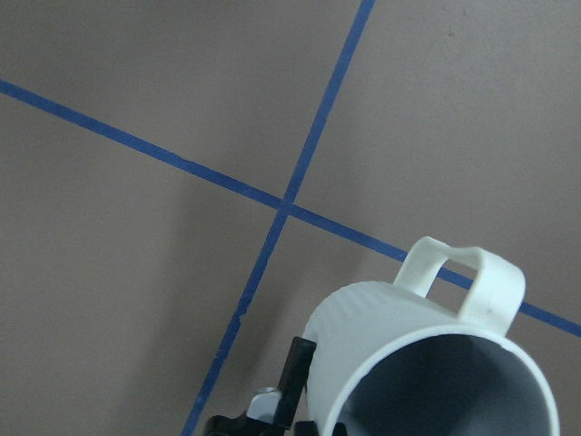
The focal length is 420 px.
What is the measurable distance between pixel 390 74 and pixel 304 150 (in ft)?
0.315

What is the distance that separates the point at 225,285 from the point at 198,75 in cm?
17.7

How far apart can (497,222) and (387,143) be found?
118mm

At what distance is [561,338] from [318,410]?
0.314 m

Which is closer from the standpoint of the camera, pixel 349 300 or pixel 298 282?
pixel 349 300

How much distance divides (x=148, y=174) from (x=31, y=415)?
0.769 ft

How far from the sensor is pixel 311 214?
0.361 meters

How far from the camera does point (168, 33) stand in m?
0.346

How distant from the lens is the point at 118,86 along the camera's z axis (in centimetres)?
34.8

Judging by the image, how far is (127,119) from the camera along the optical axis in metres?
0.350

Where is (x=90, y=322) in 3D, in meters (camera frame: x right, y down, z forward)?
(-0.172, 0.088, 0.362)

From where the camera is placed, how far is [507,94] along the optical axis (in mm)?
358

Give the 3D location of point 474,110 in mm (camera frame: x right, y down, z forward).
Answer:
(156, -93, 358)

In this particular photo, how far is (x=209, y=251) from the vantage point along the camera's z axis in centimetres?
36.0

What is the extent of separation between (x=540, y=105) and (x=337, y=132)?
17.6cm

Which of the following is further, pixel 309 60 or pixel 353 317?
pixel 309 60

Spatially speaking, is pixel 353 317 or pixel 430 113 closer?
pixel 353 317

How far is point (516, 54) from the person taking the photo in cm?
35.5

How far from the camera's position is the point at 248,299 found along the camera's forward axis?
36.5cm

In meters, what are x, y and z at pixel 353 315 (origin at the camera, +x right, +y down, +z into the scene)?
(0.029, 0.044, 0.195)

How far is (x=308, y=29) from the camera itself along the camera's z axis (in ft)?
1.145
